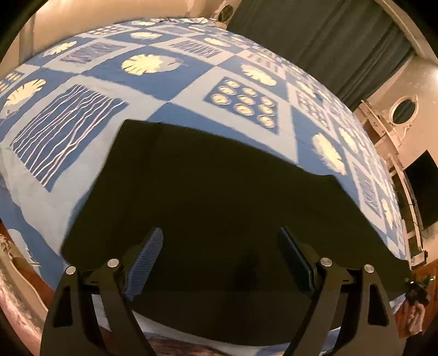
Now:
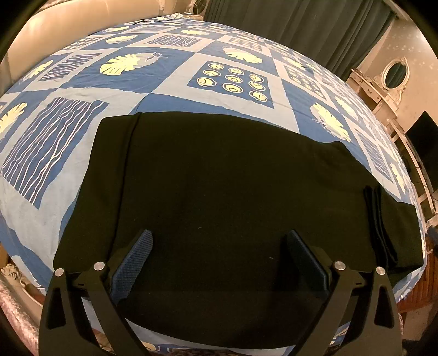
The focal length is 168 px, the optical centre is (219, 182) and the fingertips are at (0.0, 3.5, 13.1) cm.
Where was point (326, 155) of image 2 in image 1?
[319, 187]
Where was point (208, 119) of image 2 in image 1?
[216, 142]
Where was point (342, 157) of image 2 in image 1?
[333, 190]
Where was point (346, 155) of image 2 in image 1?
[337, 188]
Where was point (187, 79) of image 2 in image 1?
[203, 93]
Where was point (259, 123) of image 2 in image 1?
[261, 152]
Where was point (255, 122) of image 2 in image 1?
[257, 151]
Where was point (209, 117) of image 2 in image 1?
[218, 140]
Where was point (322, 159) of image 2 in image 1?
[315, 190]
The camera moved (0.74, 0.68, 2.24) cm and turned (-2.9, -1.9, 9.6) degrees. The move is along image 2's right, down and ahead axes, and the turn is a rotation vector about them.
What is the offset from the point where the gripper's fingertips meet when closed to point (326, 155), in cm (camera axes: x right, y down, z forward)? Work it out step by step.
Match in image 1: (319, 187)
Lens distortion: too large to triangulate
Depth ≈ 18.0 cm
Right of the camera ≈ 13.7 cm
Down from the camera ≈ -3.4 cm
From the fingertips = (right, down, depth) - fingertips = (13.7, -3.4, 18.0) - (0.0, 3.5, 13.1) = (13.7, -6.9, 4.9) cm
Is that point where the fingertips would close? no
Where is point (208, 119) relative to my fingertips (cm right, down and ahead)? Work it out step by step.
Match in image 1: (216, 142)
Lens distortion: too large to triangulate
Depth ≈ 14.8 cm
Right of the camera ≈ -1.0 cm
Down from the camera ≈ -5.9 cm
From the fingertips = (right, down, depth) - fingertips = (-1.0, -5.9, 14.8) - (0.0, 3.5, 13.1) = (-1.0, -9.4, 1.7) cm
Is that point where the fingertips would close? no
